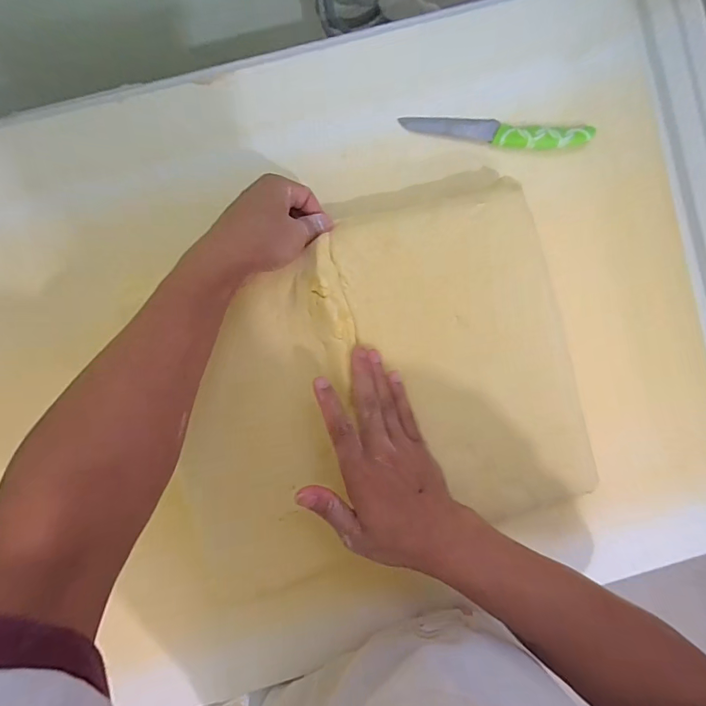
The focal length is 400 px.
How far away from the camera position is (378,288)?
350 millimetres

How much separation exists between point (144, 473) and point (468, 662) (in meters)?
0.232

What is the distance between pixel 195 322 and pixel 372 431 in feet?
0.495

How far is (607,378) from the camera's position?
42.9 centimetres

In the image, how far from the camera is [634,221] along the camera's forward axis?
1.382 feet

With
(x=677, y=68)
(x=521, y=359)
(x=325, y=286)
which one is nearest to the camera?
(x=325, y=286)

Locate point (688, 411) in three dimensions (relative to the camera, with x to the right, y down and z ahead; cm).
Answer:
(36.0, 6.3, 42.9)

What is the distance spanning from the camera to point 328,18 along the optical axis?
20.98 inches

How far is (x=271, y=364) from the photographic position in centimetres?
34.8

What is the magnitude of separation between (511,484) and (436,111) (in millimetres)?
370

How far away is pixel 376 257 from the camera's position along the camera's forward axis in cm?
34.9

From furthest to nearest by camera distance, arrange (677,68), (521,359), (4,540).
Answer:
(677,68) → (521,359) → (4,540)

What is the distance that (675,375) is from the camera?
0.430 metres

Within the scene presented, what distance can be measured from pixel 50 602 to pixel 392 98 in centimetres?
47.2

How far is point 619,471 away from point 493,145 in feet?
1.198

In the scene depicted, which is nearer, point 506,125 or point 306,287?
point 306,287

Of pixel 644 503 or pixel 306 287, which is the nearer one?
pixel 306 287

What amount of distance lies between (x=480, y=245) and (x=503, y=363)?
108 mm

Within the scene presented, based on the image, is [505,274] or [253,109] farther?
[253,109]

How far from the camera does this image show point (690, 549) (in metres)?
0.415

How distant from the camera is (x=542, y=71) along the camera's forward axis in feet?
1.343

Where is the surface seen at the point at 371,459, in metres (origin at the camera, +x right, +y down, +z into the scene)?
(0.014, 0.080, 0.299)

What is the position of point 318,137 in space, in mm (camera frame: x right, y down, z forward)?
(-35, -218, 406)
